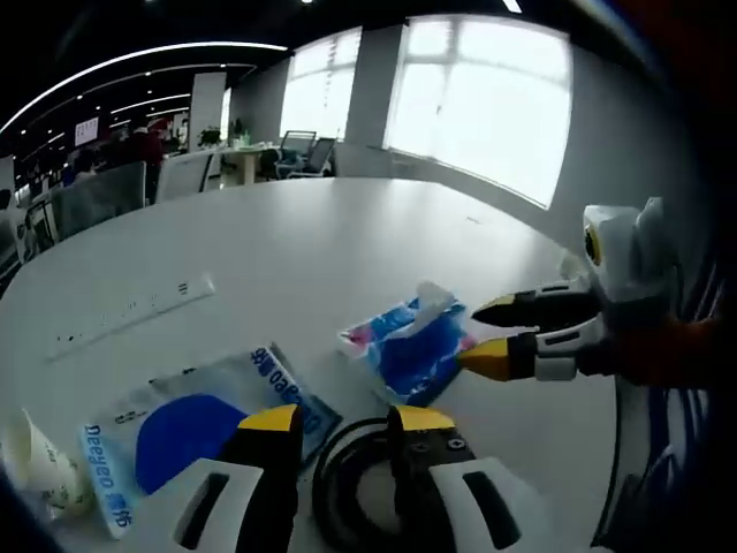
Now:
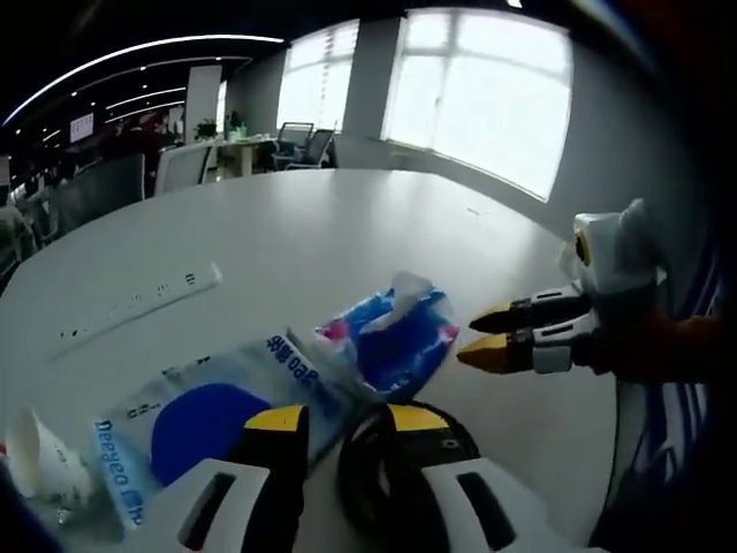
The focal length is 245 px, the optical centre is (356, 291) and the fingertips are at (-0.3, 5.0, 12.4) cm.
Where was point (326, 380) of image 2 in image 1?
[307, 395]
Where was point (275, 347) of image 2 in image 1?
[259, 360]
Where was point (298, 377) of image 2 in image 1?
[279, 391]
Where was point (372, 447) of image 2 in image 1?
[351, 463]
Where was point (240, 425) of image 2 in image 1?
[223, 434]
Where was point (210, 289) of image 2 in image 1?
[202, 299]
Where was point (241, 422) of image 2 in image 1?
[226, 429]
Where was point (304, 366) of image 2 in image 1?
[285, 381]
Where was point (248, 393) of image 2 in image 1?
[230, 405]
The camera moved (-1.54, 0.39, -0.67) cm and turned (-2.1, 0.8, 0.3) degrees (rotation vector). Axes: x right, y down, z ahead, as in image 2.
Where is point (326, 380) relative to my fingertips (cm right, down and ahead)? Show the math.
In image 1: (307, 395)
Lens distortion: too large to triangulate
Estimated depth: about 18.4 cm
Right of the camera: about -2.4 cm
Down from the camera: about 7.0 cm
From the fingertips = (right, down, depth) - fingertips = (-2.4, 7.0, 18.4) - (-0.3, 5.0, 12.4) = (-2.1, 2.0, 6.0) cm
Is that point where the fingertips would close? no
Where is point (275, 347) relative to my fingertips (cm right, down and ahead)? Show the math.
In image 1: (259, 360)
Lens distortion: too large to triangulate
Estimated depth: about 20.7 cm
Right of the camera: about -7.3 cm
Down from the camera: about 5.0 cm
From the fingertips = (right, down, depth) - fingertips = (-7.3, 5.0, 20.7) - (-0.3, 5.0, 12.4) = (-7.0, 0.0, 8.3) cm
Is that point where the fingertips would close? no
